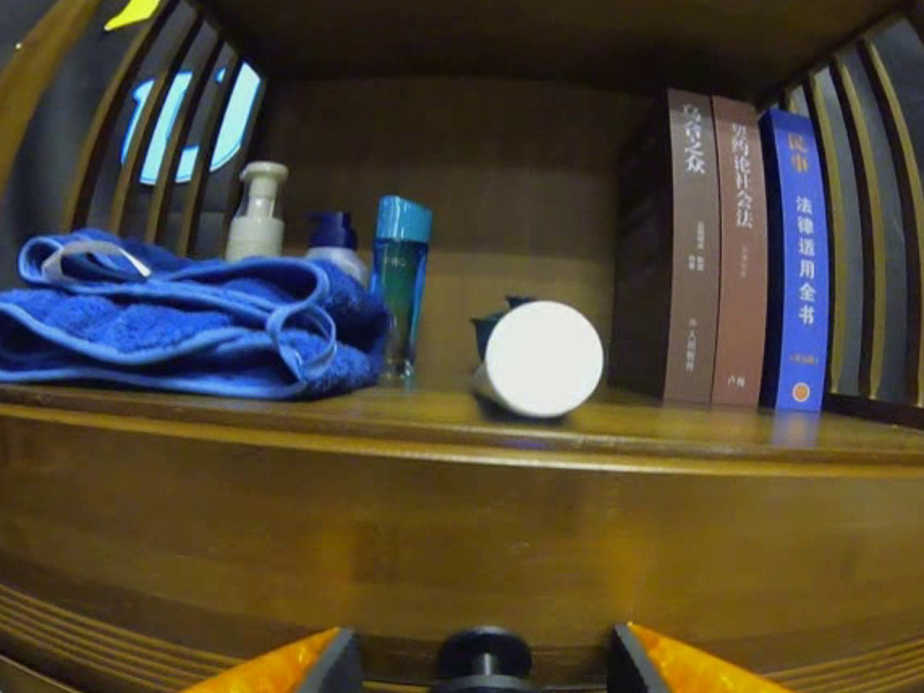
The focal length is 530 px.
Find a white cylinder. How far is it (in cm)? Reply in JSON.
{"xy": [542, 360], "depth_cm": 16.4}
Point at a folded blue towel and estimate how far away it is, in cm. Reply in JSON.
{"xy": [177, 324], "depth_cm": 16.0}
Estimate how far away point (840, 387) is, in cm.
33.6
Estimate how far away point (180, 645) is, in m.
0.137
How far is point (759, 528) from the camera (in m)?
0.137
